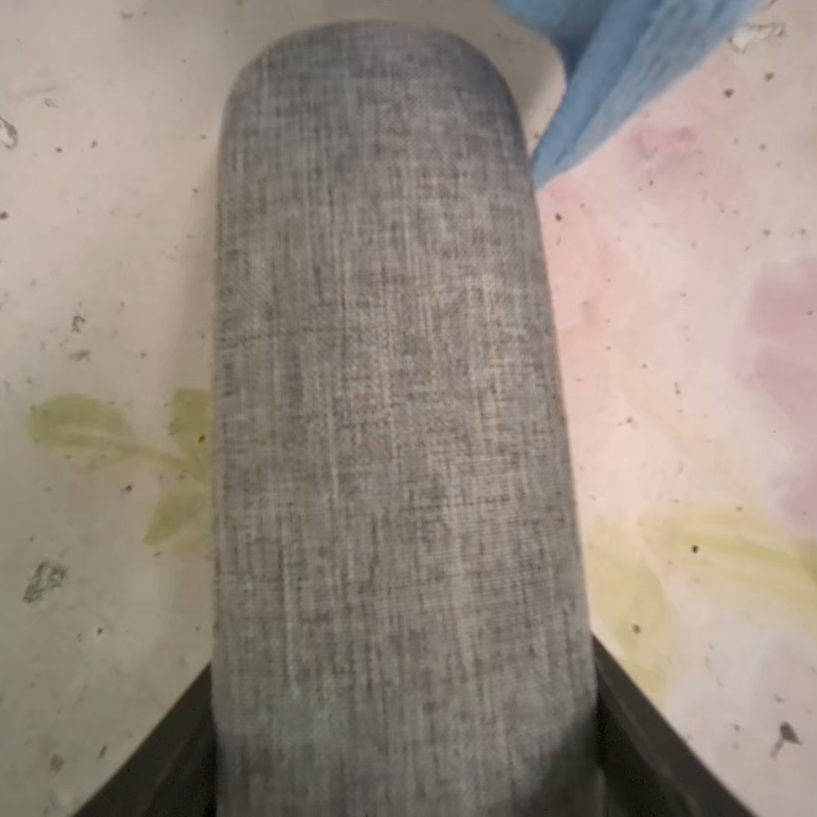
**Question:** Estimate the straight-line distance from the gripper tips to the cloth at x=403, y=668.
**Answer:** ~3.7 cm

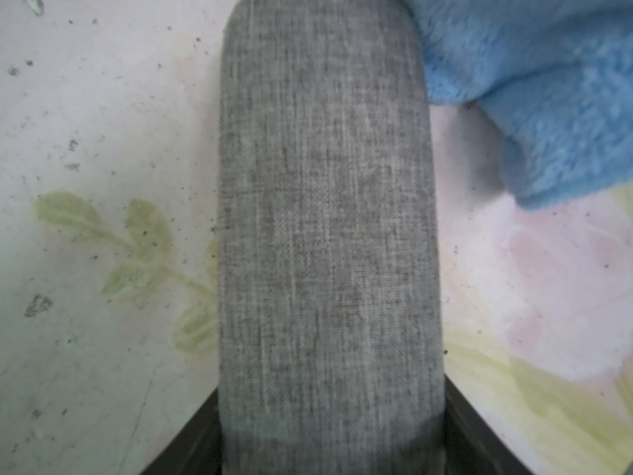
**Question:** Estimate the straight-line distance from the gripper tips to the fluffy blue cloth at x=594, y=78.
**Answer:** ~10.9 cm

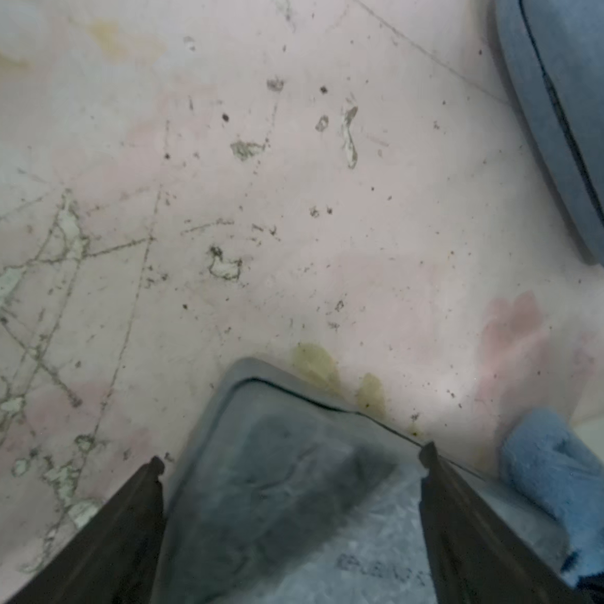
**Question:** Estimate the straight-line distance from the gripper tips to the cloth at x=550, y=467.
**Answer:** ~13.0 cm

